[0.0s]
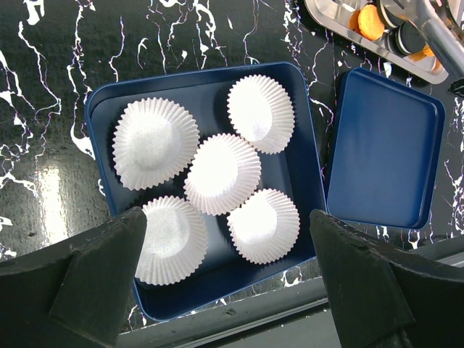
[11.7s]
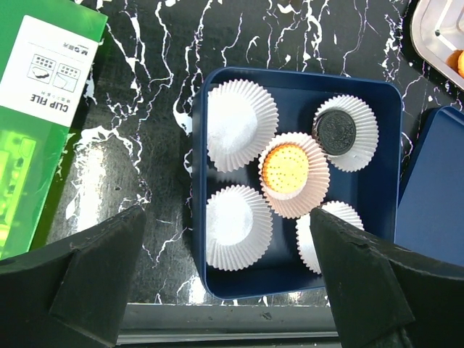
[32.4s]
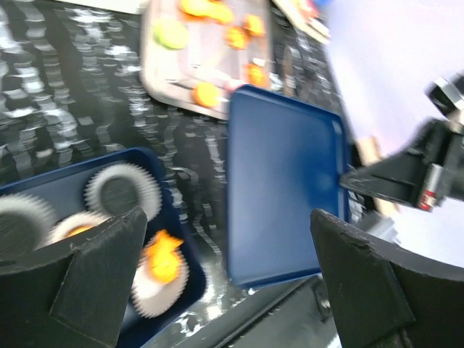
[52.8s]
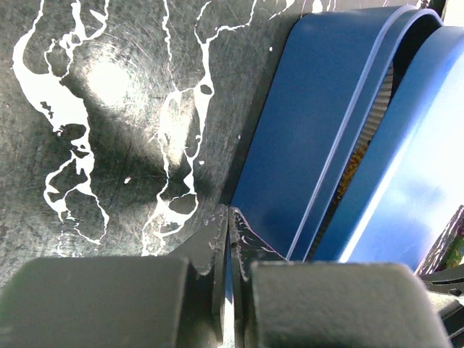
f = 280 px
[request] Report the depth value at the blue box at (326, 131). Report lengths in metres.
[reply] The blue box at (326, 131) sits about 0.119 m away.
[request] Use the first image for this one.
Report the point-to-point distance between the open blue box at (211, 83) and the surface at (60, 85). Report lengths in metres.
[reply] About 0.131 m, straight-line.
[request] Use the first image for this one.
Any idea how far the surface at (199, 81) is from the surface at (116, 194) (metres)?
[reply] The distance is about 0.127 m.
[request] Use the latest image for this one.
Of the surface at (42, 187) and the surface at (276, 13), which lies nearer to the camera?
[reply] The surface at (42, 187) is closer.
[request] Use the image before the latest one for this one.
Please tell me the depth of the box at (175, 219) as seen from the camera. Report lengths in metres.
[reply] Approximately 0.334 m.
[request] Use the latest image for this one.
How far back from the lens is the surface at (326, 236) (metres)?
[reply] I'd say 0.120 m.
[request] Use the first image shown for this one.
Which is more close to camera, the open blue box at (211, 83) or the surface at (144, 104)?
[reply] The surface at (144, 104) is the nearer one.
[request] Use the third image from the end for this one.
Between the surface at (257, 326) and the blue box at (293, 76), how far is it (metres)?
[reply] Roughly 0.267 m.
